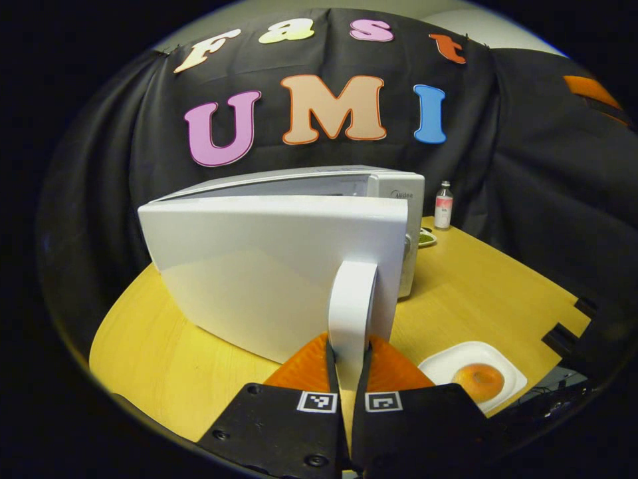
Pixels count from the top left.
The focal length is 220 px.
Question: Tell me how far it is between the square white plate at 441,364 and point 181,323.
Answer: 43.1 cm.

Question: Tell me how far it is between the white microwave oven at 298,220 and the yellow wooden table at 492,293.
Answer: 40.8 cm.

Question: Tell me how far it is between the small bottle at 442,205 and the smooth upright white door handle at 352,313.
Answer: 62.0 cm.

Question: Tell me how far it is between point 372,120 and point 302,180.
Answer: 52.6 cm.

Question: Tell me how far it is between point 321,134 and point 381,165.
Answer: 23.2 cm.

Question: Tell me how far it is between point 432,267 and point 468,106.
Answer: 72.3 cm.

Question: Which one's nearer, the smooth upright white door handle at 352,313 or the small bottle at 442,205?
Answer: The smooth upright white door handle.

